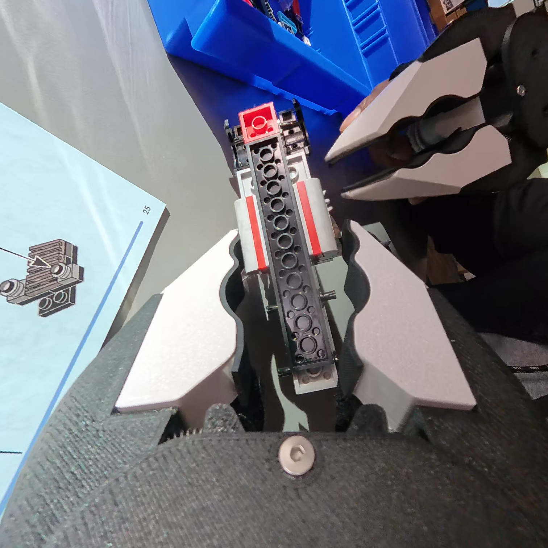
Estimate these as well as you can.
From the camera, how far is the surface at (447, 127)? (in centimetres) Return JSON.
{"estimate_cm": 17.2}
Camera distance of the surface at (527, 215)? (in centimetres) Return JSON.
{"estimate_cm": 29.8}
Find the distance between the surface at (465, 394) and the camera. (in centimetres) Return JSON.
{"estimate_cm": 6.2}
How far from the camera would you say the surface at (538, 328) is? (in centimetres) Return JSON.
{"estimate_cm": 26.0}
Relative to the camera, is the surface at (52, 223) farther off than the surface at (392, 409)? Return JSON.
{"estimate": true}
